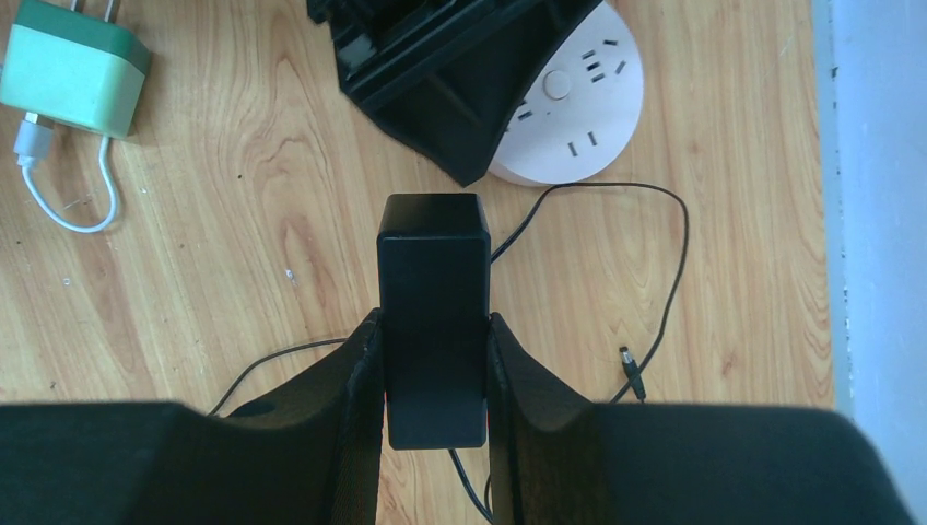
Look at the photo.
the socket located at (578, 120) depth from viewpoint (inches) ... 9.6
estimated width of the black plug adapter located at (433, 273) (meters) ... 0.029
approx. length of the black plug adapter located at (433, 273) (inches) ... 3.1
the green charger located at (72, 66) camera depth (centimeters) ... 19.2
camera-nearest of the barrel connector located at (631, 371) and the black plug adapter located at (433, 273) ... black plug adapter
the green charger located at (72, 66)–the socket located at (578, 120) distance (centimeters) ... 22.8
